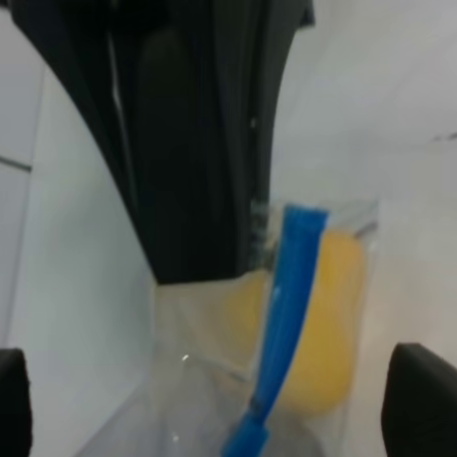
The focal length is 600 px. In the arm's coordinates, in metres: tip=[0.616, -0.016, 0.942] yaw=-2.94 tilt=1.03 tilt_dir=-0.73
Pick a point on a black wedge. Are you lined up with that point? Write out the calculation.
Black wedge: at (198, 149)
Where the gripper would land if lowered straight down: (280, 398)
Offset right in the picture: about 0.010 m (measured parallel to the ground, though from here the point appears left of the landing spot)
Offset up in the picture: about 0.047 m
Picture right, in the arm's axes = (cos(yaw), sin(yaw)) = (cos(-2.94), sin(-2.94)) = (-0.980, -0.200)
Picture up, in the arm's axes = (-sin(yaw), cos(yaw)) = (0.200, -0.980)
Move = offset right * picture right + offset up * picture up = 0.010 * (-0.980, -0.200) + 0.047 * (0.200, -0.980) = (0.000, -0.048) m
New position = tip + move = (0.616, -0.016) + (0.000, -0.048) = (0.616, -0.064) m
Length of the move = sqrt(0.000^2 + (-0.048)^2) = 0.048 m
Lined up (within 0.02 m)? 0.048 >= 0.02, so no
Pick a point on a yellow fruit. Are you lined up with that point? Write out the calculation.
Yellow fruit: at (333, 320)
Where the gripper would land if lowered straight down: (280, 398)
Offset right in the picture: about -0.056 m (measured parallel to the ground, though from here the point appears right of the landing spot)
Offset up in the picture: about 0.047 m
Picture right, in the arm's axes = (cos(yaw), sin(yaw)) = (cos(-2.94), sin(-2.94)) = (-0.980, -0.200)
Picture up, in the arm's axes = (-sin(yaw), cos(yaw)) = (0.200, -0.980)
Move = offset right * picture right + offset up * picture up = -0.056 * (-0.980, -0.200) + 0.047 * (0.200, -0.980) = (0.064, -0.035) m
New position = tip + move = (0.616, -0.016) + (0.064, -0.035) = (0.680, -0.051) m
Length of the move = sqrt(0.064^2 + (-0.035)^2) = 0.073 m
Lined up (within 0.02 m)? 0.073 >= 0.02, so no
